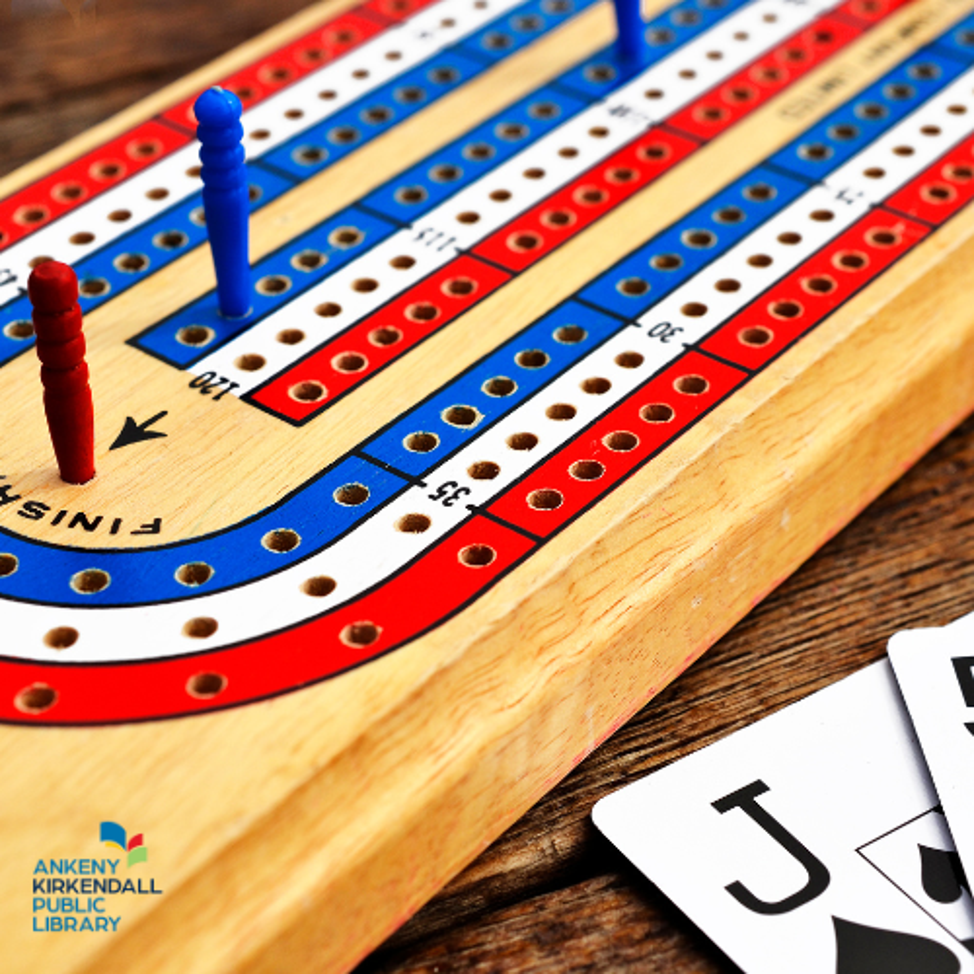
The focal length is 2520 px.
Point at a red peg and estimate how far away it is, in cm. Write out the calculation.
Position in the image: (63, 369)
Edges: (49, 262), (78, 482)
Apparent span = √((78 − 49)² + (482 − 262)²) = 222 px
Actual span ≈ 3.0 cm
Distance from the camera = focal length × actual span / apparent span = 2520 × 3.0 / 222 = 34.1 cm
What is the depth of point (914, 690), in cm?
35.0
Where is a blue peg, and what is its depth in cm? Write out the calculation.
Position in the image: (224, 197)
Edges: (215, 88), (236, 316)
Apparent span = √((236 − 215)² + (316 − 88)²) = 229 px
Actual span ≈ 3.3 cm
Distance from the camera = focal length × actual span / apparent span = 2520 × 3.3 / 229 = 36.3 cm
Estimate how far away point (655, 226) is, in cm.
40.2
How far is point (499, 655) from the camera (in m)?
0.334
